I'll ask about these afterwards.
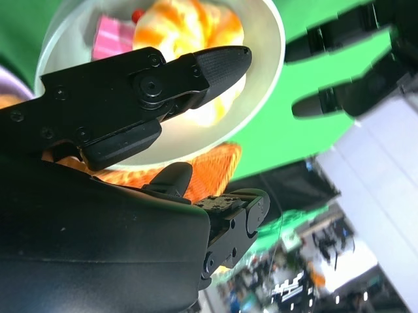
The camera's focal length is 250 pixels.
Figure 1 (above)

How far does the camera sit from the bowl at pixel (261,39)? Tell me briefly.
About 0.247 meters.
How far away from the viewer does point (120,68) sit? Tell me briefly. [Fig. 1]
0.078 meters or so.
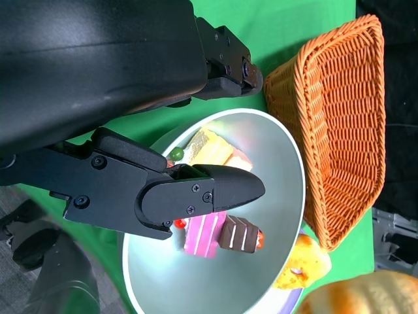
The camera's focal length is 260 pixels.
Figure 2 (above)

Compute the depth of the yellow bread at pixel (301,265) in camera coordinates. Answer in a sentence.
Its depth is about 0.356 meters.
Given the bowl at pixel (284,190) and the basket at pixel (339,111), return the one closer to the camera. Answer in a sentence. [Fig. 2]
The bowl is the nearer one.
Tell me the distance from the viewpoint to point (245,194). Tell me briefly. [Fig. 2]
Around 0.121 meters.
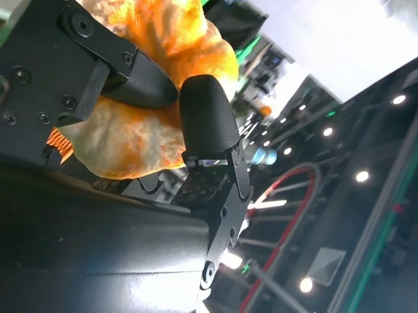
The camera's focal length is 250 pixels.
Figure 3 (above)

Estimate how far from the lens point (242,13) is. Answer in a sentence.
That's 1.341 meters.
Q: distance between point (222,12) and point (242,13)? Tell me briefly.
Around 0.108 meters.
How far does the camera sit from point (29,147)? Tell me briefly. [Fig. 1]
Roughly 0.061 meters.
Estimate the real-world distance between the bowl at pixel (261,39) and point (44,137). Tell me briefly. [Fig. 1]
Around 0.232 meters, point to point.
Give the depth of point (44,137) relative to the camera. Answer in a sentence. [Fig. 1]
The camera is 0.063 meters from point (44,137).
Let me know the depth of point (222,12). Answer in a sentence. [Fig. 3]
I'd say 1.336 meters.
